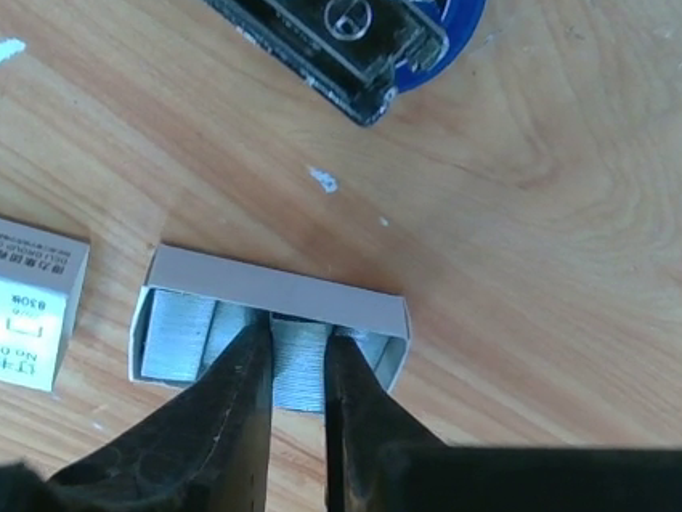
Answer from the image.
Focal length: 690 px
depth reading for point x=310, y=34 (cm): 8.7
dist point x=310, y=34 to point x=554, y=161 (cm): 6.4
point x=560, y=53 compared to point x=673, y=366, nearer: point x=560, y=53
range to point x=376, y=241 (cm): 14.4
